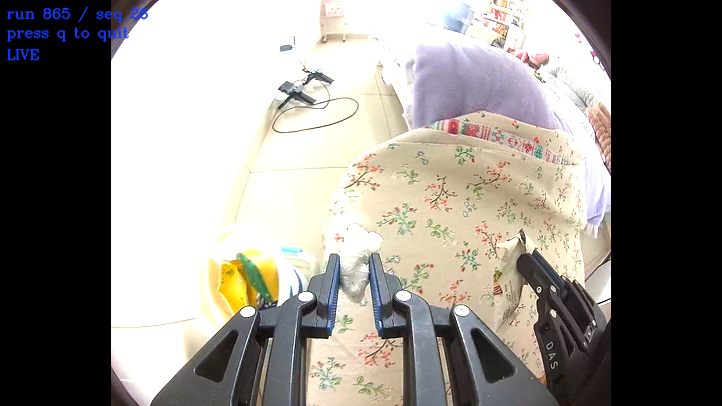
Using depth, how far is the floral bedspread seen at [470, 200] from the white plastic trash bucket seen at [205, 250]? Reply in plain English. Somewhere around 44.0cm.
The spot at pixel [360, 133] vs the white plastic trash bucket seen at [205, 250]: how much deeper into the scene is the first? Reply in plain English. Approximately 56.9cm.
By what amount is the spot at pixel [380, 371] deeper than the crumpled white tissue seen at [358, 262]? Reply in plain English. The spot at pixel [380, 371] is farther by 4.2cm.
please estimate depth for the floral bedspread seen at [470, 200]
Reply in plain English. Around 26.4cm.
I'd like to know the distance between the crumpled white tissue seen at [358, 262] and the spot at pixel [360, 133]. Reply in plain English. I'd say 78.9cm.
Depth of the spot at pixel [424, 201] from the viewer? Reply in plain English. 26.2cm from the camera.
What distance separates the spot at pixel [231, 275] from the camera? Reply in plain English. I'd estimate 25.7cm.
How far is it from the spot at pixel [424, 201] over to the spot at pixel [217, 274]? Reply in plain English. The distance is about 33.8cm.
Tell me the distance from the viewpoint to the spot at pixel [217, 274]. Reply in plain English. 23.5cm.
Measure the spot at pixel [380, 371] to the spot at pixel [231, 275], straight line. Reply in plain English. Looks like 26.4cm.
